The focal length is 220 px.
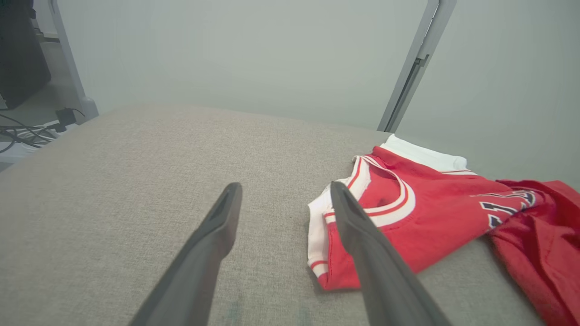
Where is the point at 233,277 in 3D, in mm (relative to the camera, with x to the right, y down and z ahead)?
(-43, 80, 169)

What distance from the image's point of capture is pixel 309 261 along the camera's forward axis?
17.6 cm

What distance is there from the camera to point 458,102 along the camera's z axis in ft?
2.313

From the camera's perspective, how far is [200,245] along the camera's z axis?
0.230ft

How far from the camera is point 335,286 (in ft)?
0.516

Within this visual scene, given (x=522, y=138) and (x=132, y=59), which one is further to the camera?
(x=522, y=138)

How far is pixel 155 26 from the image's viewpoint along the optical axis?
22.47 inches

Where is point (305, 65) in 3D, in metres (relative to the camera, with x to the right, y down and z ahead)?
(0.045, -0.310, 0.638)

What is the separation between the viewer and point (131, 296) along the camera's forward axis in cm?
15.1

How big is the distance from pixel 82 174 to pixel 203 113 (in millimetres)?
215

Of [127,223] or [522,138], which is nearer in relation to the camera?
[127,223]

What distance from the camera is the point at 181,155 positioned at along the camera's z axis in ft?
0.914

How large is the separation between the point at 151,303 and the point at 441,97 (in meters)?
0.873

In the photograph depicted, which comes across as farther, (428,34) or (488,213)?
(428,34)

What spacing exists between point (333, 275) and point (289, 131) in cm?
26.7

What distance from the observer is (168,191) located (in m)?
0.227

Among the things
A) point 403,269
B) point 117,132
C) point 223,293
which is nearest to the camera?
point 403,269

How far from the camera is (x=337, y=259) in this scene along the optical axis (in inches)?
6.32

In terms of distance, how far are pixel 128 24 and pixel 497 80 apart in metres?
1.079

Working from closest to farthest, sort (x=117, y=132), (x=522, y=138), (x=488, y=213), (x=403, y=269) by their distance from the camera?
(x=403, y=269) → (x=488, y=213) → (x=117, y=132) → (x=522, y=138)

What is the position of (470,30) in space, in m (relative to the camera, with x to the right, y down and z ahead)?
(0.498, -0.396, 0.586)

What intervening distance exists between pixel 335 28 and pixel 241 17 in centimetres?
25.0

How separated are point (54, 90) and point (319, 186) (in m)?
1.839
